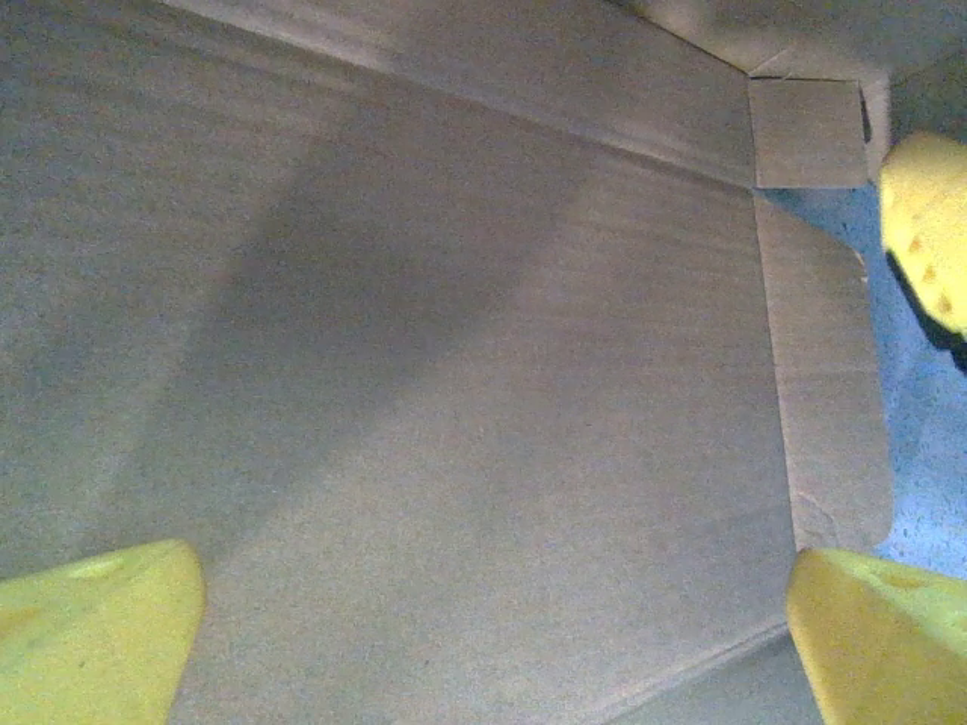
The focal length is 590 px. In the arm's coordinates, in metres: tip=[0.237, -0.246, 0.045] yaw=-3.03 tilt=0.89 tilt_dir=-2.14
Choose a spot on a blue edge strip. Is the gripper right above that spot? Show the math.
Blue edge strip: pixel (922, 381)
Spot straight below the gripper: (383, 550)
Gap right in the image ≈ 0.310 m
Gap up in the image ≈ 0.063 m
Image right, in the arm's axes = (cos(yaw), sin(yaw)) = (cos(-3.03), sin(-3.03)) = (-0.994, -0.111)
Image up, in the arm's axes = (-sin(yaw), cos(yaw)) = (0.111, -0.994)
Move = gap right × image right + gap up × image up = 0.310 × (-0.994, -0.111) + 0.063 × (0.111, -0.994) = (-0.301, -0.097) m
New position = tip + move = (0.237, -0.246) + (-0.301, -0.097) = (-0.064, -0.343) m
Length of the move = √((-0.301)² + (-0.097)²) = 0.316 m
Lined up (within 0.02 m)? 0.316 ≥ 0.02, so no
